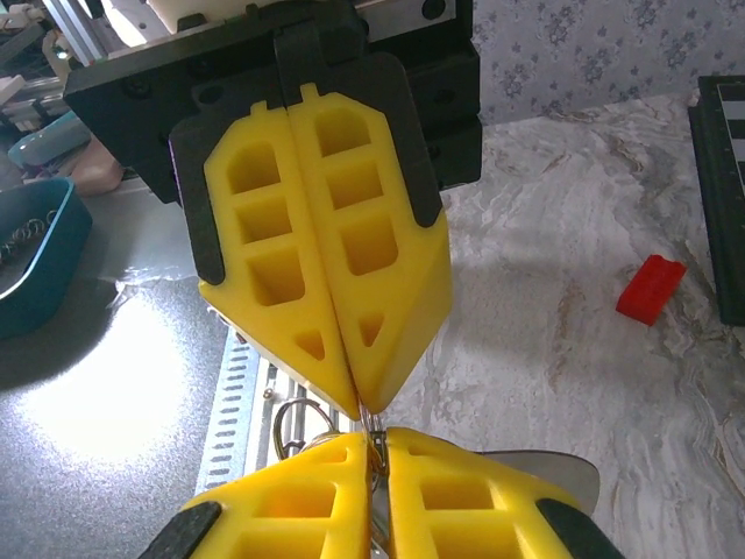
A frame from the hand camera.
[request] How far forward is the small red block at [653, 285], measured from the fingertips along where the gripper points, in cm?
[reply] 28.1cm
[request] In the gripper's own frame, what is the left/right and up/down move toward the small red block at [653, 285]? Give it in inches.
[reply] right 9.5in and down 3.9in
